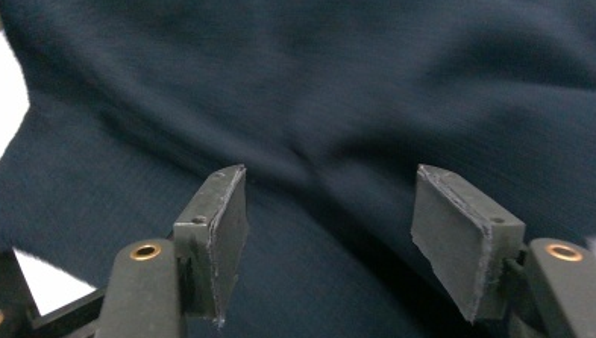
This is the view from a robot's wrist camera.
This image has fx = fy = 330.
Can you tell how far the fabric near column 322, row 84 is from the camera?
From the lens, the fabric near column 322, row 84 is about 17.2 cm away.

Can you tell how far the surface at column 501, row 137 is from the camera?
From the lens, the surface at column 501, row 137 is about 13.5 cm away.

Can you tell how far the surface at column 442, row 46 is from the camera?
From the lens, the surface at column 442, row 46 is about 16.0 cm away.

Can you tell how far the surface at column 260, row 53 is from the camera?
From the lens, the surface at column 260, row 53 is about 18.2 cm away.

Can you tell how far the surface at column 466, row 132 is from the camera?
From the lens, the surface at column 466, row 132 is about 13.8 cm away.

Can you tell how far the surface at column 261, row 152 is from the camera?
From the lens, the surface at column 261, row 152 is about 16.9 cm away.

